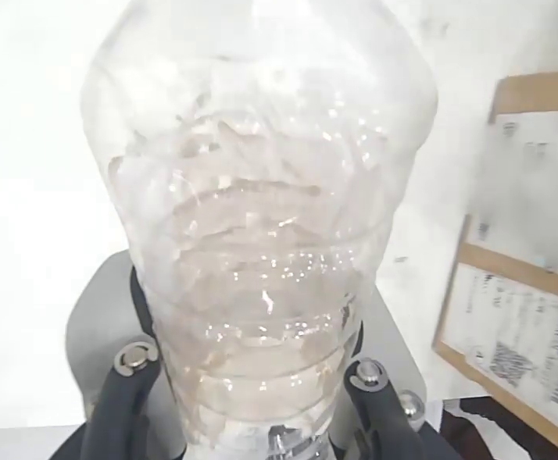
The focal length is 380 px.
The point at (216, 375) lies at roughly 8.7 centimetres from the camera.
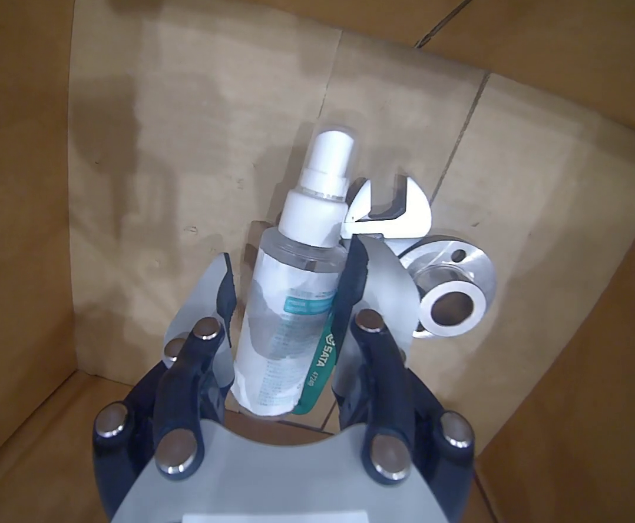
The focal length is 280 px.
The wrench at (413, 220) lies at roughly 13.0 centimetres from the camera.
